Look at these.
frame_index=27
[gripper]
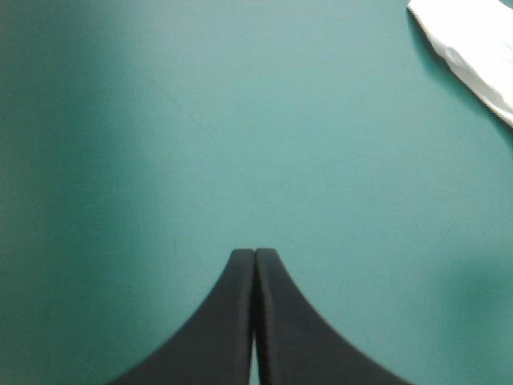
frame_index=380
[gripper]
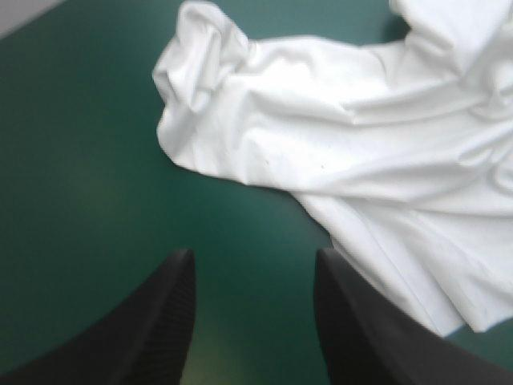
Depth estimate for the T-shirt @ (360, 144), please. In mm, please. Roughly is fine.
375

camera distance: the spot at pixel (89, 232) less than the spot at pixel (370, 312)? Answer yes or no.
No.

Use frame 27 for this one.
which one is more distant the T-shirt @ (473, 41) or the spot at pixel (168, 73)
T-shirt @ (473, 41)

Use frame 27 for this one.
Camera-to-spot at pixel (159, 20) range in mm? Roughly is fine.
508

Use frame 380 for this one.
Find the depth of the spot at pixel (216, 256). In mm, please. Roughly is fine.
394

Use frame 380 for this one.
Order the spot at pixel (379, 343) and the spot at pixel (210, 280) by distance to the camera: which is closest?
spot at pixel (379, 343)

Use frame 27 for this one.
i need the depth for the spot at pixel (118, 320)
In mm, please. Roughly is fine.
325

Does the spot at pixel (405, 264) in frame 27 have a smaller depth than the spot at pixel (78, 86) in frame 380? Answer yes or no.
Yes.

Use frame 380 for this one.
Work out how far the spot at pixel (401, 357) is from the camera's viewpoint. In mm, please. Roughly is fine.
66

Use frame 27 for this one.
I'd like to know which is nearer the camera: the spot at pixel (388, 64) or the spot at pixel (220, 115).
spot at pixel (220, 115)

